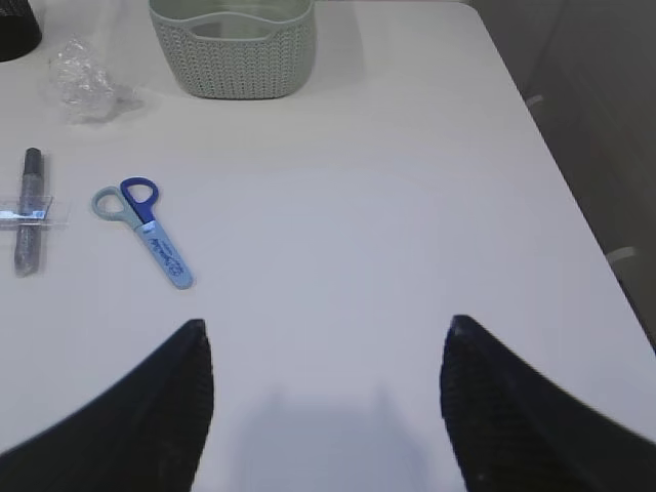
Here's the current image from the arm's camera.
The lateral offset of the scissors at pixel (135, 214) from the gripper fingertips is 15.0 centimeters to the left.
Measured from the fingertips, the basket at pixel (247, 48) is 39.4 centimeters away.
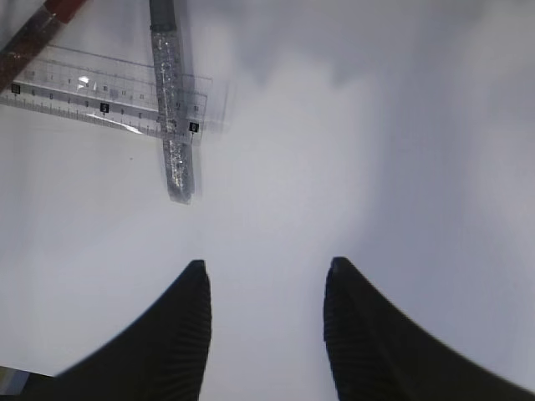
The lateral offset of the silver glitter glue pen at pixel (165, 52) from the gripper fingertips is 5.0 centimeters to the left.
Measured from the fingertips, the ruler at pixel (77, 85) is 17.7 centimeters away.
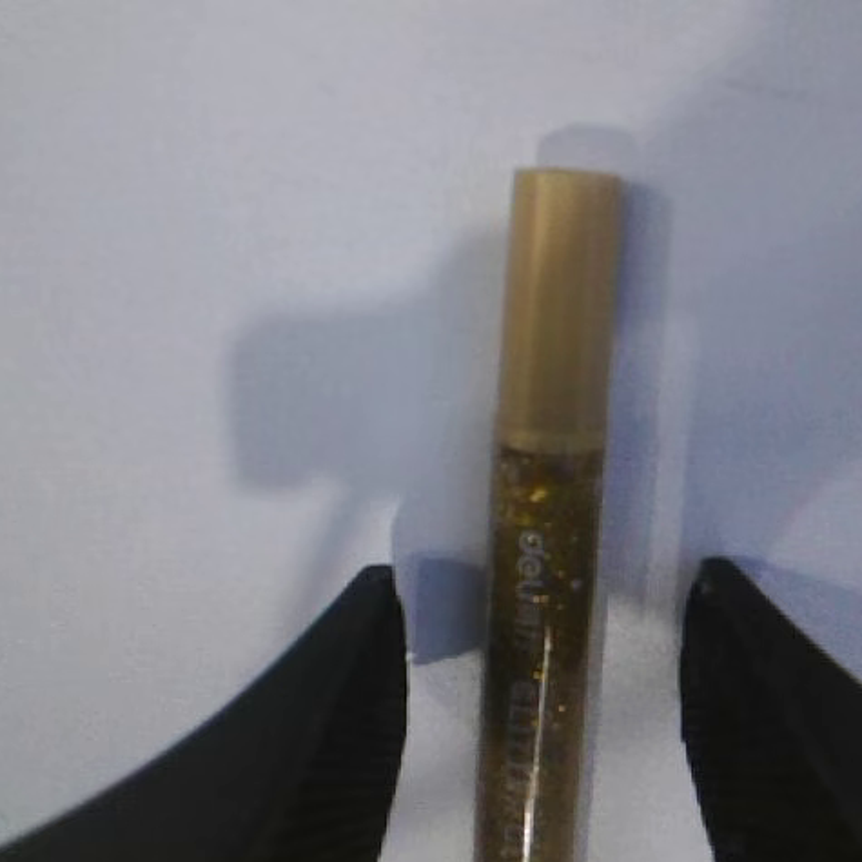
The lateral offset of the gold glitter glue tube at pixel (567, 213) from the gripper fingertips is 0.3 centimeters to the right.
